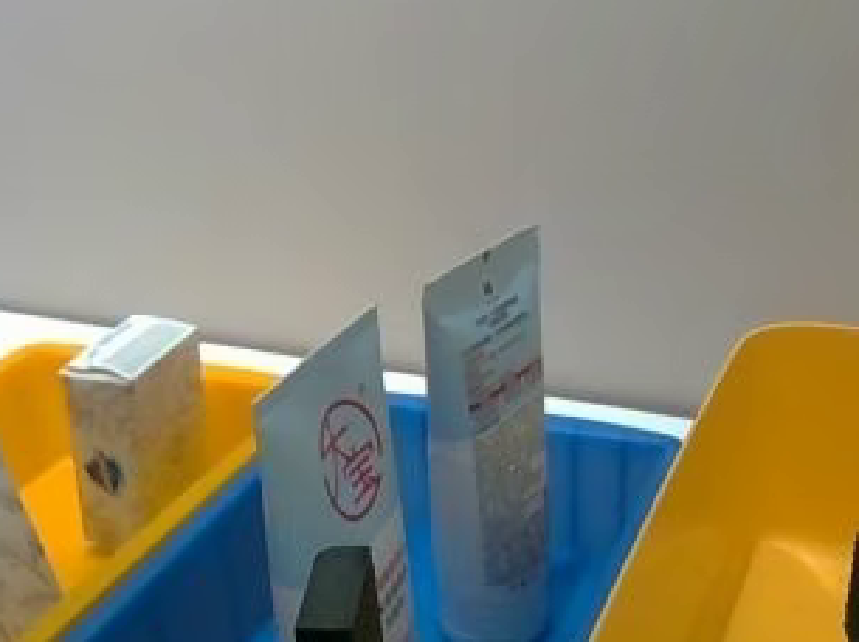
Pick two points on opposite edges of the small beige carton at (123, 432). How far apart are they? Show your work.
Actual size ≈ 6.1 cm
Endpoints: (74, 439), (202, 422)
Size in the image = sqrt((202 - 74)^2 + (439 - 422)^2) = 129 px
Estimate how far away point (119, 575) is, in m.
0.403
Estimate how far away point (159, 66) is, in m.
0.624
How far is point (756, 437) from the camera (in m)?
0.458
